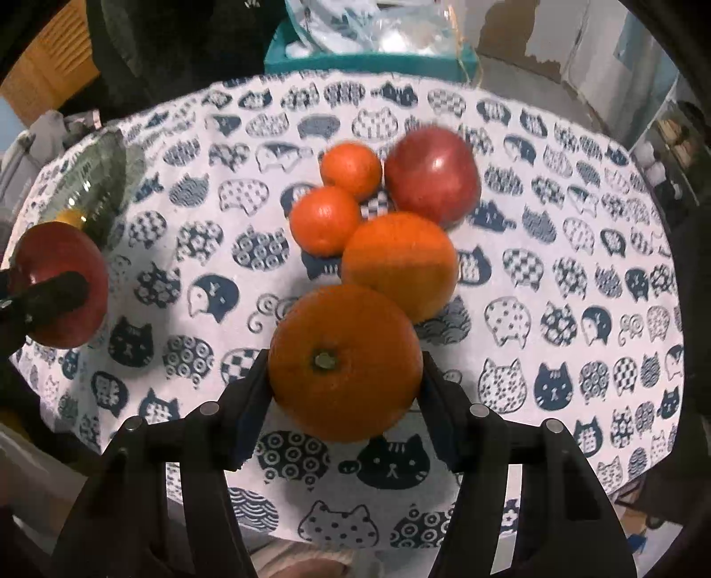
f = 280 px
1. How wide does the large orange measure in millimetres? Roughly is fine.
Something like 55 millimeters.
